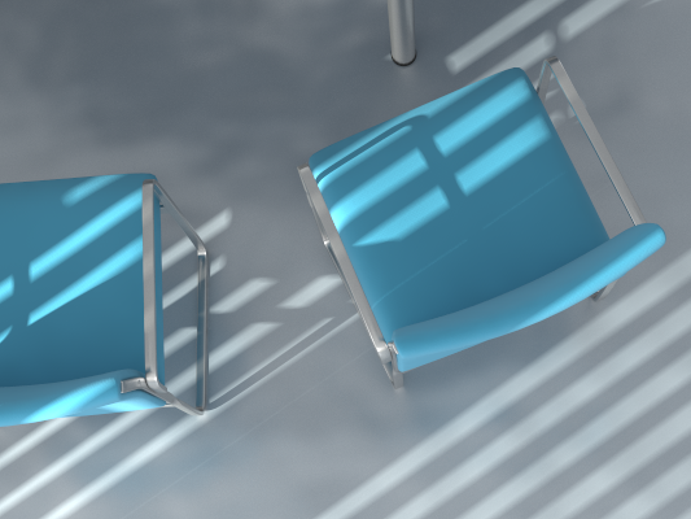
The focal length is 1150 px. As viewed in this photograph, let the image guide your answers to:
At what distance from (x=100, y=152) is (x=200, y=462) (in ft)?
2.60

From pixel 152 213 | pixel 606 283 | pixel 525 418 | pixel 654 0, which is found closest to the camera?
pixel 606 283

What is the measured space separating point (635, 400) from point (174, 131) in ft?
4.10

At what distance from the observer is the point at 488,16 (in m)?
2.80

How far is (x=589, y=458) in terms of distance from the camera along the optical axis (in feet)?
8.29

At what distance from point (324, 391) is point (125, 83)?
915mm

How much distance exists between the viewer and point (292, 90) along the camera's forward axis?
279 cm

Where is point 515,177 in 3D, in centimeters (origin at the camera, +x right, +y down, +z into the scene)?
(34, -16, 228)

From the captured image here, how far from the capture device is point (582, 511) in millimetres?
2500

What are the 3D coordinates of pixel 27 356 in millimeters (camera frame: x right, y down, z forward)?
(-631, 192, 2271)

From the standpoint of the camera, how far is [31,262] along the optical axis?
2.31m

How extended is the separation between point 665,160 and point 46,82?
1.51 metres

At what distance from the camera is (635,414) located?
2.54 metres

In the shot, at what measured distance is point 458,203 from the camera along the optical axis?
228cm

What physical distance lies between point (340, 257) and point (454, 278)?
260 millimetres

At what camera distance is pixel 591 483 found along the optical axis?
8.25 ft

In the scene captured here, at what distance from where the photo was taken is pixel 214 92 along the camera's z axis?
9.21 ft

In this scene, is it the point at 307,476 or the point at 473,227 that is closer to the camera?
the point at 473,227

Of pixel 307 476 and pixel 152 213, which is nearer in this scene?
pixel 152 213

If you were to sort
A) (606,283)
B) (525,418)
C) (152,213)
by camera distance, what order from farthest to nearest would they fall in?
(525,418)
(152,213)
(606,283)

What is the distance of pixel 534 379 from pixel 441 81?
29.4 inches

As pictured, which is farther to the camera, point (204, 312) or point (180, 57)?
point (180, 57)

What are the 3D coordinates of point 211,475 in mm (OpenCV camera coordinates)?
(-300, 485, 2579)
